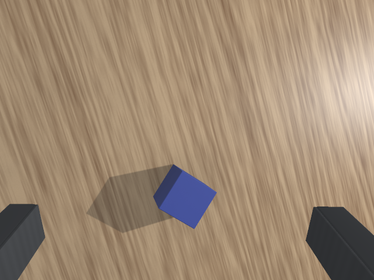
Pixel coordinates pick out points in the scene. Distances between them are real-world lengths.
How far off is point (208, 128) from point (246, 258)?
0.406 feet

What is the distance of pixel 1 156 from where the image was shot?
18.3 centimetres

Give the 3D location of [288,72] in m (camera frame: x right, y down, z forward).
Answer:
(0.089, -0.060, 0.238)

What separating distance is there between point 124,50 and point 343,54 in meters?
0.200

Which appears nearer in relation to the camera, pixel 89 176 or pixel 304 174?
pixel 89 176

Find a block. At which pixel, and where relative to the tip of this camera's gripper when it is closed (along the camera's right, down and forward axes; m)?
[184, 196], offset (0.002, 0.014, 0.103)

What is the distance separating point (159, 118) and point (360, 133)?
0.195 meters

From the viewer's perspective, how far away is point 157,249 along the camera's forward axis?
0.218m

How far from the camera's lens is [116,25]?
0.198 m

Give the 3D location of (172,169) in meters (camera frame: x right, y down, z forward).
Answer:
(-0.012, 0.024, 0.211)

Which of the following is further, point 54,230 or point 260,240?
point 260,240

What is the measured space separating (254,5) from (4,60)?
0.203m

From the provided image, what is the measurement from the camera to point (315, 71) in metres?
0.245

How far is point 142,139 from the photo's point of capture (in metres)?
0.209

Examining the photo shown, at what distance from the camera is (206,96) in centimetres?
22.0

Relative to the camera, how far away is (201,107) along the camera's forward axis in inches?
8.65

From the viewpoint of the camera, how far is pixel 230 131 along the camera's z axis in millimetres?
228
